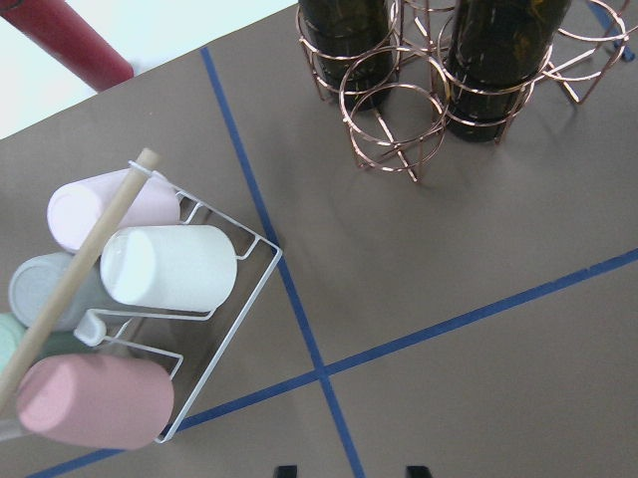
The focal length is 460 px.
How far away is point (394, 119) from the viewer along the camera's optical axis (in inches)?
19.36

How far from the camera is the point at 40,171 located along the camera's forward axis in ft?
1.84

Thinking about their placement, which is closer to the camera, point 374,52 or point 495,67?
point 495,67

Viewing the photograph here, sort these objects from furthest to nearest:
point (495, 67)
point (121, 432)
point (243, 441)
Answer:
point (243, 441) → point (121, 432) → point (495, 67)

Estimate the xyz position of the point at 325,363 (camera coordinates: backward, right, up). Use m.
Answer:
(-0.457, 0.006, -0.122)

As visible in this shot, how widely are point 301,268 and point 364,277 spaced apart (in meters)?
0.07

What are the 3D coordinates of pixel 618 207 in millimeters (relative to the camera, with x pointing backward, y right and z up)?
(-434, 282, 31)

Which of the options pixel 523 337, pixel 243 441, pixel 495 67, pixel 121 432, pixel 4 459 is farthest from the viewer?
pixel 4 459

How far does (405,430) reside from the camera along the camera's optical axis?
432mm

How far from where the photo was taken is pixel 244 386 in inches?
18.39

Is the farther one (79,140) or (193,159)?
(79,140)

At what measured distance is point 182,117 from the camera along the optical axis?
0.54 m

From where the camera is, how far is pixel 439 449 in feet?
1.39

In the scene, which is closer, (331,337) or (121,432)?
(121,432)

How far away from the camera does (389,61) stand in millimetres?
437

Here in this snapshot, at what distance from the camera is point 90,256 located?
0.33 meters

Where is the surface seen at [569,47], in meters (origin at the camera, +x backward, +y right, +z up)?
(-0.472, 0.257, 0.199)

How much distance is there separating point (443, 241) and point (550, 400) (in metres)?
0.17

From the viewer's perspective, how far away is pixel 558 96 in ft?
1.52

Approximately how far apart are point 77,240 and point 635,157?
1.647 feet

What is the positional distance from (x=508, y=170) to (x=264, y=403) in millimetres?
336

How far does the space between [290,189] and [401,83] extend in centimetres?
16.5

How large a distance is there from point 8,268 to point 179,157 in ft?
0.80
